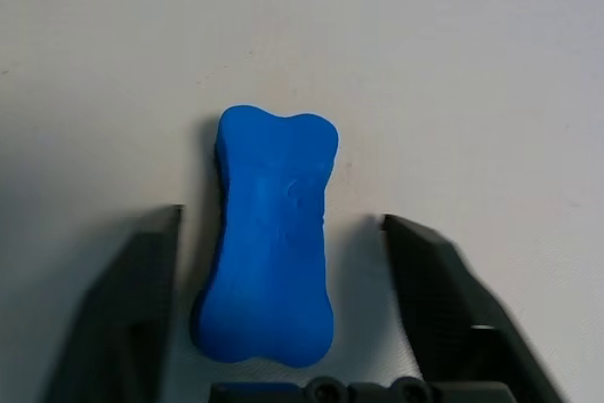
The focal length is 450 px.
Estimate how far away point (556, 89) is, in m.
0.17
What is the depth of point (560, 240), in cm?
15.3
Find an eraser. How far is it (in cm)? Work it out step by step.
Location: (271, 240)
Edges: (260, 358), (276, 115)
Span in the image = sqrt((276 - 260)^2 + (358 - 115)^2) = 244 px
Physical span ≈ 7.0 cm
Distance = focal length * physical span / span in the image = 450 * 7.0 / 244 = 12.9 cm
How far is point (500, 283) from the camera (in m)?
0.15
